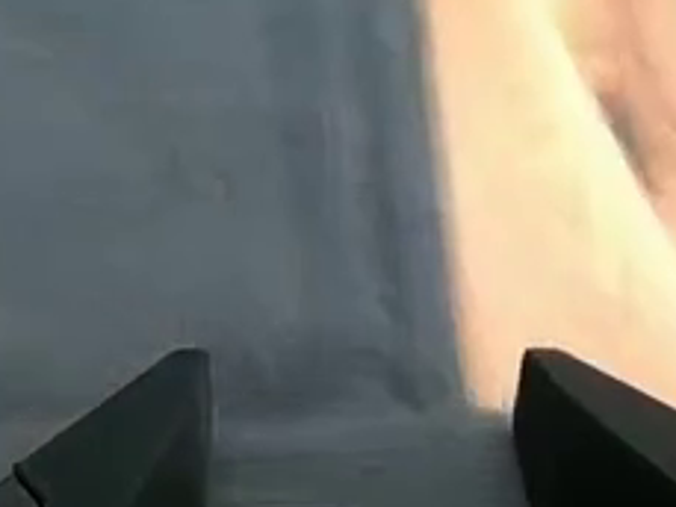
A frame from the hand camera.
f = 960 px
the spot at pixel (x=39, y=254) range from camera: 139 millimeters
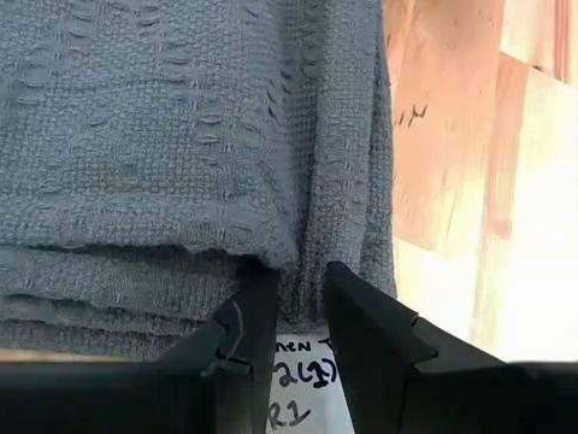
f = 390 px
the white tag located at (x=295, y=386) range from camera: 105 millimeters
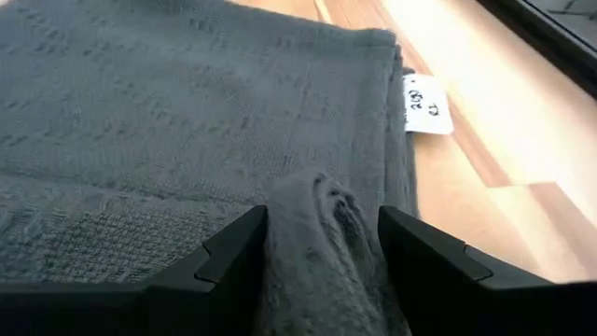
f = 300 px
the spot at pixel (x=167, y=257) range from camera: 108 millimeters
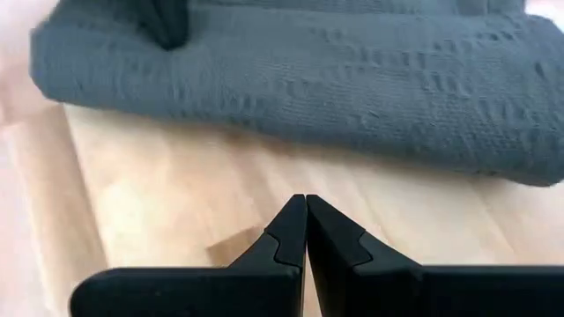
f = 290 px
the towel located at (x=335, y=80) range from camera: 132 millimeters
